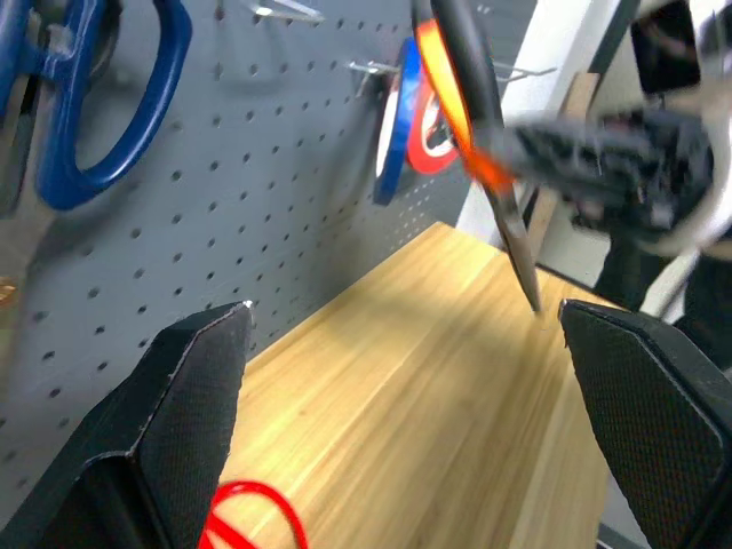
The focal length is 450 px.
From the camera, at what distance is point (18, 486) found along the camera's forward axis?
235 mm

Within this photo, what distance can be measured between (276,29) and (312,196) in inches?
5.06

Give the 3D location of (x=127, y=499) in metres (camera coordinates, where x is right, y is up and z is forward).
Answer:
(-0.032, -0.030, 0.060)

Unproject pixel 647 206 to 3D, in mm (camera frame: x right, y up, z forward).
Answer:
(114, 28, 180)

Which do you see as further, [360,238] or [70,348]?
[360,238]

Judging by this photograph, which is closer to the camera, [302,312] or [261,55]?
[261,55]

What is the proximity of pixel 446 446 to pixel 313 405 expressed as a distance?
0.107 meters

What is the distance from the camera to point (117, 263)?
222 mm

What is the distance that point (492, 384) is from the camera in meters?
0.408

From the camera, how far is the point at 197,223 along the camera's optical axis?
25.7 centimetres

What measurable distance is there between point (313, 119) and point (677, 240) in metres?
0.219

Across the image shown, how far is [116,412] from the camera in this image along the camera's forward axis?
0.206ft

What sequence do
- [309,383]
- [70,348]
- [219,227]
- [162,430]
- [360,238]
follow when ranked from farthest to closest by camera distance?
[360,238] > [309,383] > [219,227] > [70,348] > [162,430]

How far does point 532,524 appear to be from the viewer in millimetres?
309

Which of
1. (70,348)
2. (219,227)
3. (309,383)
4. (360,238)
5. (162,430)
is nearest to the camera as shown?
(162,430)

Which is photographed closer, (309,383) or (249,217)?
(249,217)

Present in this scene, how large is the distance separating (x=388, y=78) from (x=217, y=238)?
185 millimetres

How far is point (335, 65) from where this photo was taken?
0.293m

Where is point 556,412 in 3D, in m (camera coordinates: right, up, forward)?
(0.170, -0.121, 0.398)

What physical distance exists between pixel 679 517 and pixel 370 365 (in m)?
0.336

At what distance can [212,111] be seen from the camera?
226 millimetres

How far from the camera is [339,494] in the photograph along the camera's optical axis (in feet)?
0.978

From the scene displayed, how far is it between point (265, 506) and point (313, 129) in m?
0.247
